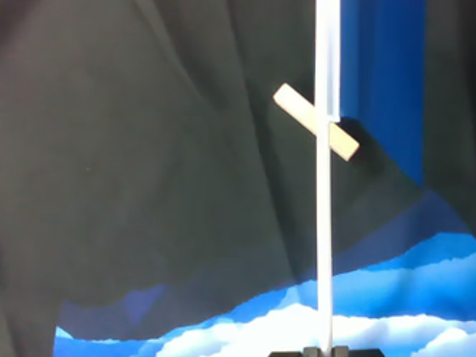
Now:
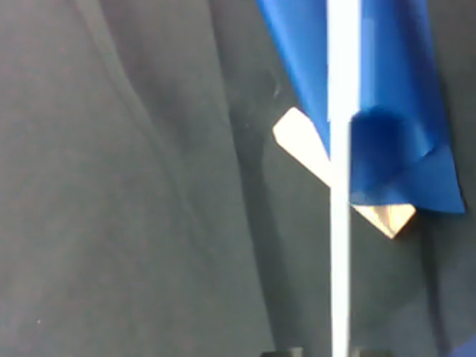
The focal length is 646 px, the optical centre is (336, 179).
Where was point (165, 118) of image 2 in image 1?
[205, 88]
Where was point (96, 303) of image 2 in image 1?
[170, 203]
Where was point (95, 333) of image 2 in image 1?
[171, 220]
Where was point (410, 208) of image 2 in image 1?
[357, 143]
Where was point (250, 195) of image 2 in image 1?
[260, 137]
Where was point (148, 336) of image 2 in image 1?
[202, 222]
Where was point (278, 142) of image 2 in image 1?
[278, 104]
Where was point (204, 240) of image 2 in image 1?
[233, 164]
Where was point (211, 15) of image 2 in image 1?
[231, 19]
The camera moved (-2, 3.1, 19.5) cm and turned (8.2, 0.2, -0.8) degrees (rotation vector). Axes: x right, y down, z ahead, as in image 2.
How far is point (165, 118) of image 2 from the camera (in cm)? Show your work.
Match in image 1: (205, 88)
Lens distortion: small
With the camera's turn undone = (205, 88) rotated by (-8.2, -0.2, 0.8) degrees = (205, 179)
Parallax in y = 179 − 118 = 61 px
Pixels from centre = 179 − 179 = 0 px
Depth = (focal length × move down − pixels from centre × move ahead) ÷ parallax = (646 × 3.1 − 0 × 19.5) ÷ 61 = (2002.6 − 0) ÷ 61 = 2002.6 ÷ 61 = 32.8 cm
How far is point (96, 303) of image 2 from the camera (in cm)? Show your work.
Match in image 1: (170, 203)
Lens distortion: small
With the camera's turn undone = (170, 203) rotated by (-8.2, -0.2, 0.8) degrees = (164, 294)
Parallax in x = 164 − 96 = 68 px
Pixels from centre = 164 − 336 = -172 px
Depth = (focal length × move right − pixels from centre × move ahead) ÷ parallax = (646 × (-2) − (-172) × 19.5) ÷ 68 = (-1292 − (-3354)) ÷ 68 = 2062 ÷ 68 = 30.3 cm
